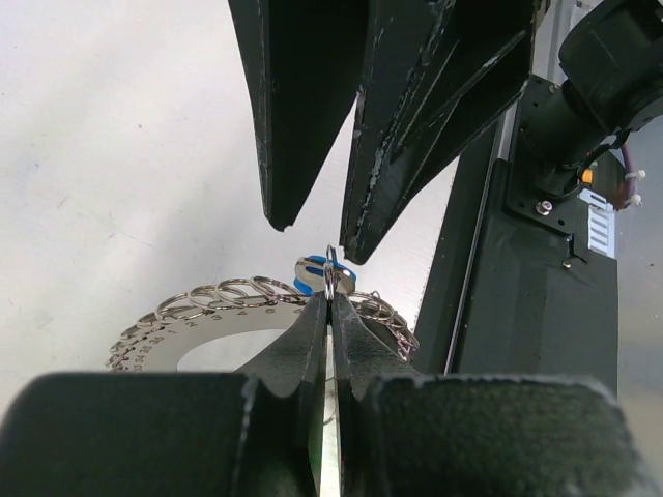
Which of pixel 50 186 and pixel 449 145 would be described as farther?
pixel 50 186

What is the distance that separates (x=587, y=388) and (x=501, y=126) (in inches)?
17.18

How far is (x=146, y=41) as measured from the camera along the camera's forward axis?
1.174ft

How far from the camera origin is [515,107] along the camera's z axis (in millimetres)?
427

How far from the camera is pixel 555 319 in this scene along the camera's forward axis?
1.076 feet

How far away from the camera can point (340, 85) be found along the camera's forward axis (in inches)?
5.36

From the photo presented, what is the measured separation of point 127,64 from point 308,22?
11.79 inches

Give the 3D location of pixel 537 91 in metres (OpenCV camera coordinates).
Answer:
(0.220, -0.177, 0.436)

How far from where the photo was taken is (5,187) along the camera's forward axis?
0.275 m

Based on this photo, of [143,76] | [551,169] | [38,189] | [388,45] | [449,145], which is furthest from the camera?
[551,169]

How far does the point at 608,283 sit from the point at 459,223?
142 mm

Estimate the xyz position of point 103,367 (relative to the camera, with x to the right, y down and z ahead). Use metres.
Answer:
(-0.139, 0.068, 0.243)

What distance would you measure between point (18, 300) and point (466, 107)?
10.83 inches

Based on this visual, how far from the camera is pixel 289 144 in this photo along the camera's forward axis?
0.422 feet

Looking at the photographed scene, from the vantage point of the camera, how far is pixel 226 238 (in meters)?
0.295

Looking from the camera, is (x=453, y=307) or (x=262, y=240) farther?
(x=453, y=307)

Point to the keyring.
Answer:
[176,316]

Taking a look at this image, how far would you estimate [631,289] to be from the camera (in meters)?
0.360
